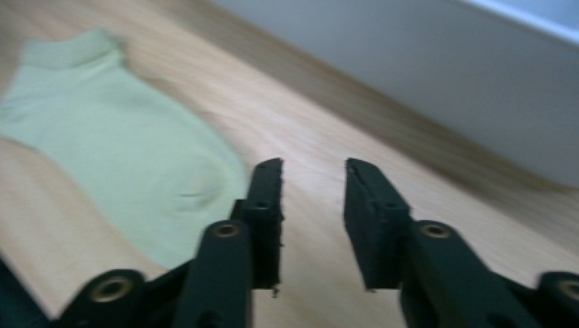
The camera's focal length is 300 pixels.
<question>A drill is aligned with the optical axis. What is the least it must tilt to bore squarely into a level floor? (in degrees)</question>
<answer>21 degrees</answer>
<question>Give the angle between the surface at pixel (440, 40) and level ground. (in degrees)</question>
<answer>83 degrees</answer>
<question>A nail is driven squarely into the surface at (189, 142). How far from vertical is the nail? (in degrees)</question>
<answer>0 degrees</answer>
